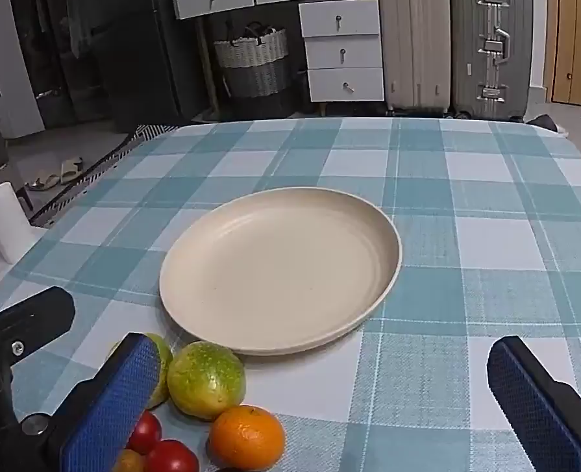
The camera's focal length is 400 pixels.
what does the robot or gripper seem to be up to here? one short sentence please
it's probably about to pick up some fruit and put it on the plate.
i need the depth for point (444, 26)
170.2cm
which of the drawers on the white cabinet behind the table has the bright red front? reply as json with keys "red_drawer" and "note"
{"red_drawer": null, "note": "none of the drawers are red, their fronts are white"}
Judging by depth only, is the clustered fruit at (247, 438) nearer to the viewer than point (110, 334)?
yes
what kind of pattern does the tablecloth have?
checkered, blue-green and white
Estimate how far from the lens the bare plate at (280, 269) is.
38.5cm
